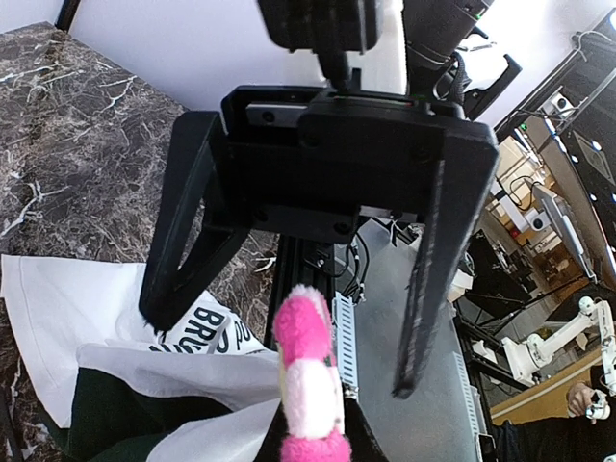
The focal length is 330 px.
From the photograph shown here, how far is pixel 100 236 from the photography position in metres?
0.337

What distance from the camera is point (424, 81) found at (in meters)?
0.203

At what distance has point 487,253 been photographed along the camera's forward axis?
335.5cm

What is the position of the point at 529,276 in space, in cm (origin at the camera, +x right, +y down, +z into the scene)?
(293.0, 60.7, 355.2)

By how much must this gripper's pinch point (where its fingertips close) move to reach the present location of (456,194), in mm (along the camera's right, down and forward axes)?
(41, -64, -6)

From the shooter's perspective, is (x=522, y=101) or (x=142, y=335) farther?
(x=522, y=101)

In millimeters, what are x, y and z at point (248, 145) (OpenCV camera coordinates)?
(-23, -35, 135)

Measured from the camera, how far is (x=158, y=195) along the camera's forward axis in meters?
0.436

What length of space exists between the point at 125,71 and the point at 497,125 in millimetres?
845

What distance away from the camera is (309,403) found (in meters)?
0.070

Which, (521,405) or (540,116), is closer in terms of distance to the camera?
(540,116)

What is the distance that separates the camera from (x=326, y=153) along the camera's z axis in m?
0.115

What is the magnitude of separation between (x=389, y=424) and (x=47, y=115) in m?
0.696

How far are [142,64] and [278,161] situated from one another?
0.703m

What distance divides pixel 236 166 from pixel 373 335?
0.484 m

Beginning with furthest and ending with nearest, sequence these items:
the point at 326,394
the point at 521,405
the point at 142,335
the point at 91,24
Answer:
the point at 521,405 > the point at 91,24 > the point at 142,335 > the point at 326,394

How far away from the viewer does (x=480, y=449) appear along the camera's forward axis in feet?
1.667

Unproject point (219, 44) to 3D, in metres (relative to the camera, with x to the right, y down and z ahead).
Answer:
(-0.175, -0.389, 0.607)

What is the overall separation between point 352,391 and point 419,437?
0.164 m

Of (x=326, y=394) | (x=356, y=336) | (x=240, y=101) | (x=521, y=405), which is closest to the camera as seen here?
(x=326, y=394)

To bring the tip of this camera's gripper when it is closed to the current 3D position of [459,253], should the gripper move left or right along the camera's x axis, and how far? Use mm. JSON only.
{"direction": "right", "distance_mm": 39}

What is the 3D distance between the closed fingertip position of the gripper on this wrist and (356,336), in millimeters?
449

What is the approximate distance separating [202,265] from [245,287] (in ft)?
1.067

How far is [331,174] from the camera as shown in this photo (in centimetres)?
13.5

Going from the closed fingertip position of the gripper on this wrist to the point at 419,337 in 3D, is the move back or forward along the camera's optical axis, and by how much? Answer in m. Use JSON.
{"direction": "back", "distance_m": 0.018}

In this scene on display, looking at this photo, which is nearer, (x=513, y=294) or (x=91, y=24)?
(x=91, y=24)

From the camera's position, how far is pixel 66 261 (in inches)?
10.89
